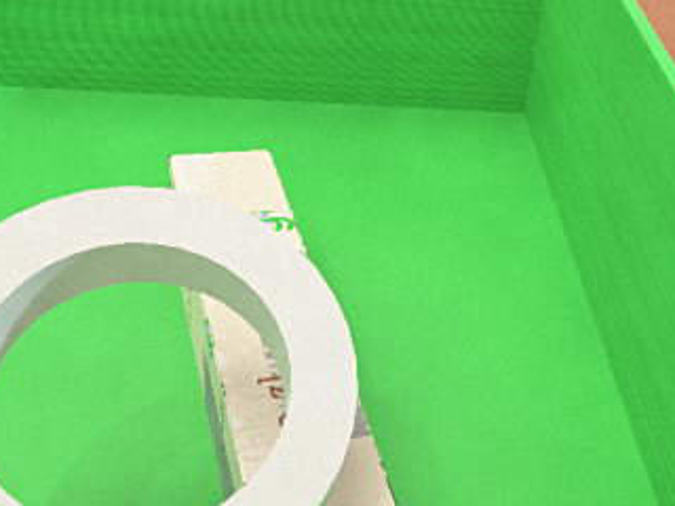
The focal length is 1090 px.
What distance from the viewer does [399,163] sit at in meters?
0.530

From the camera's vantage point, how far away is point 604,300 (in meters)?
0.425

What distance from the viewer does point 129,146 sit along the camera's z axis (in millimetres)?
527

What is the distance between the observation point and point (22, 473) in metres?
0.362

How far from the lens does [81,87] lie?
1.861 ft

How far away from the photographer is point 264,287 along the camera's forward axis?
29.1 cm

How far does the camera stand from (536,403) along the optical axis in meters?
0.396

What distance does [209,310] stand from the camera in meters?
0.359
